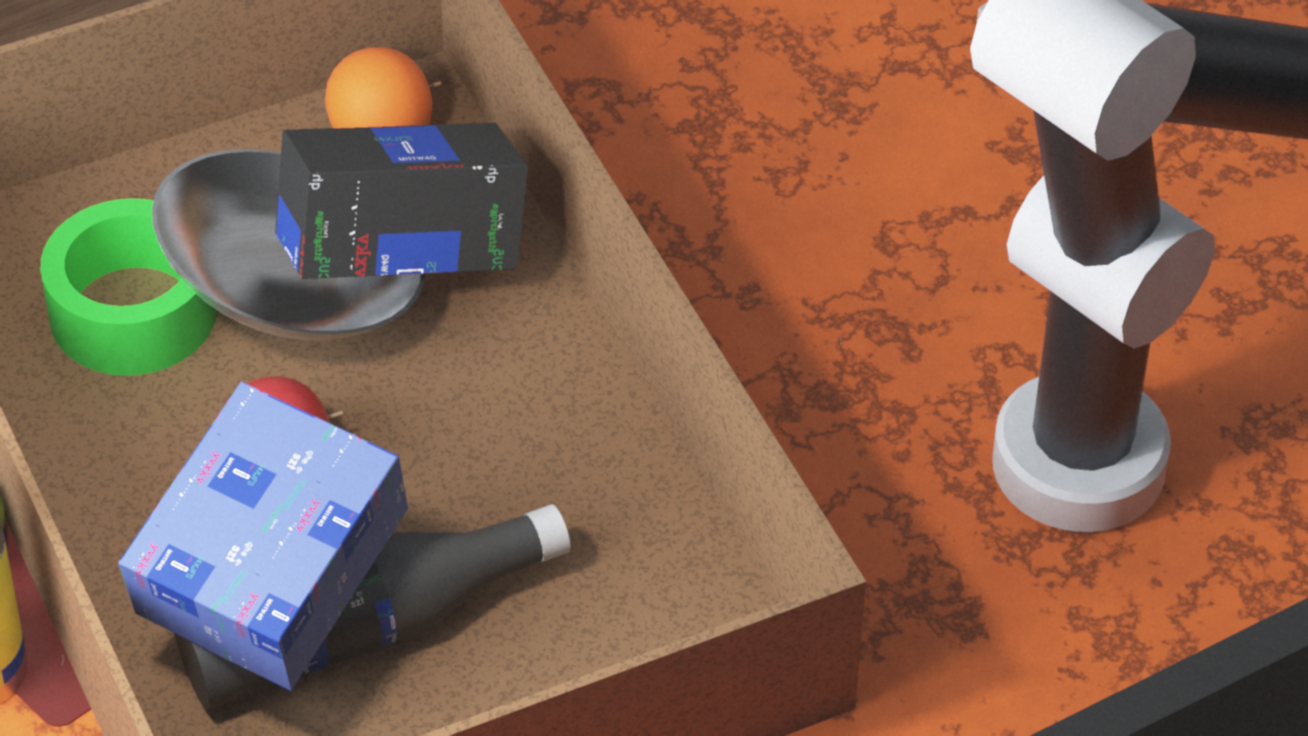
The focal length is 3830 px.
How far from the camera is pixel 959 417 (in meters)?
2.354

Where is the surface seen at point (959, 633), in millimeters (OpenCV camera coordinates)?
(179, 156, 2245)

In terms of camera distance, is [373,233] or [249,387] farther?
[373,233]

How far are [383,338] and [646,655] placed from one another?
1.272 ft

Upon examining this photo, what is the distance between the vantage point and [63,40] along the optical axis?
239.9 centimetres

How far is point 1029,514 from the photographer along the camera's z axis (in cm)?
229.8

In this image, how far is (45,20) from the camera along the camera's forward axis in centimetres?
344.7

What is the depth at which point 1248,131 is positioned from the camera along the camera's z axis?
82.43 inches

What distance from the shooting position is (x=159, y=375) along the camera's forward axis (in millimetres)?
2366

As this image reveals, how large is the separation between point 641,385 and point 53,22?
1246 millimetres

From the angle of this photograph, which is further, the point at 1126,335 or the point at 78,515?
the point at 78,515

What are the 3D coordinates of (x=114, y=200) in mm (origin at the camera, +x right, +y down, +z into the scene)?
(-347, -108, 2463)

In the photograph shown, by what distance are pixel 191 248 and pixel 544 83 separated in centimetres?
24.0

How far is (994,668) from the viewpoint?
2229mm

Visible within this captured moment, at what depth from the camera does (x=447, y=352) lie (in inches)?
93.74

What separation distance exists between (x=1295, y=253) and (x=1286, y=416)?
0.452ft

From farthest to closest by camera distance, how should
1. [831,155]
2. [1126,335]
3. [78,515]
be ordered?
[831,155] > [78,515] > [1126,335]

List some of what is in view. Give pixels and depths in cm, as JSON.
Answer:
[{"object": "box", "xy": [400, 200], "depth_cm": 231.4}, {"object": "bowl", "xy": [248, 258], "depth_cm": 237.3}]
